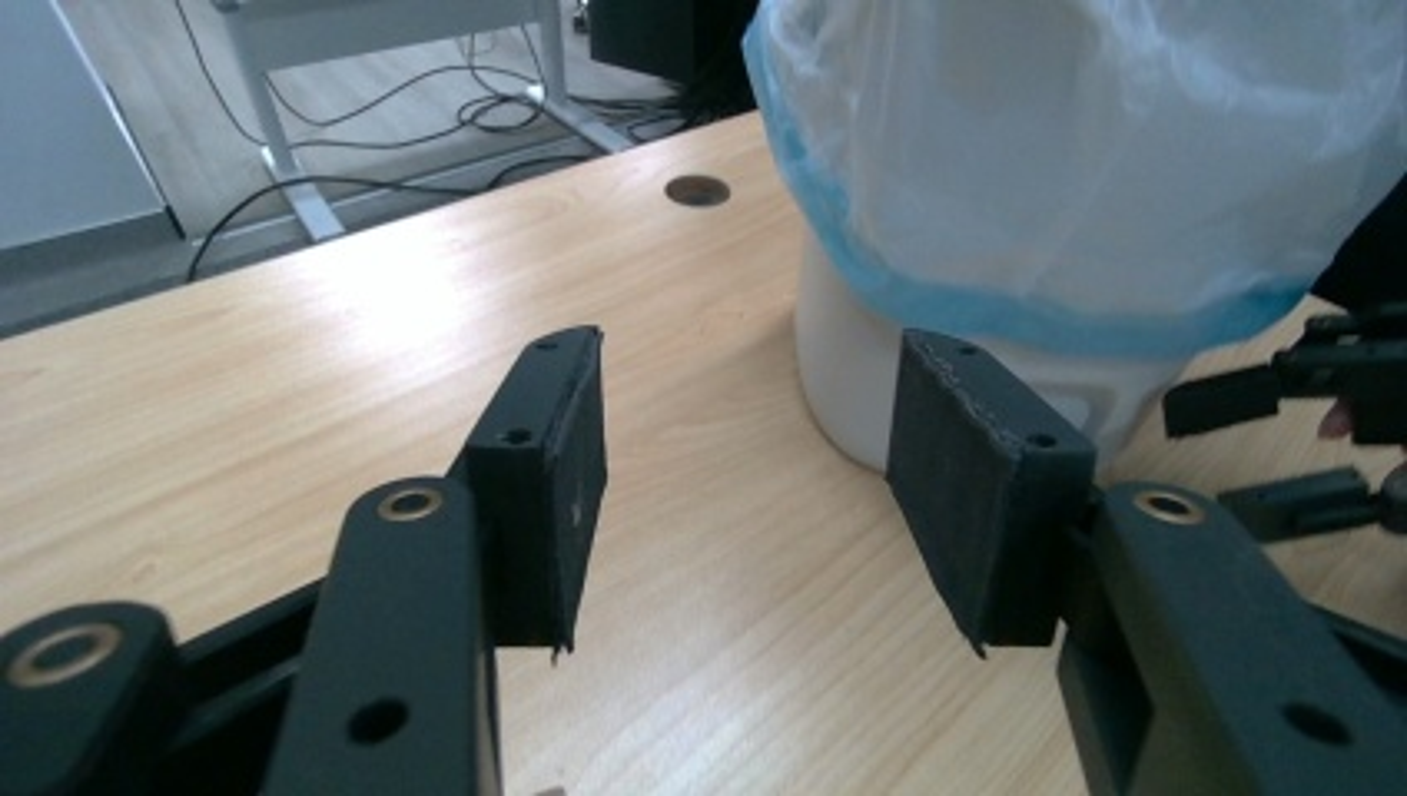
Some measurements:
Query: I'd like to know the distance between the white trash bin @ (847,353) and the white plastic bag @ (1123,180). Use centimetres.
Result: 13.4 cm
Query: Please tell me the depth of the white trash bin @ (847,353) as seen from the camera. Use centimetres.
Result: 31.4 cm
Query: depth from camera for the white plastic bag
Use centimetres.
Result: 19.8 cm
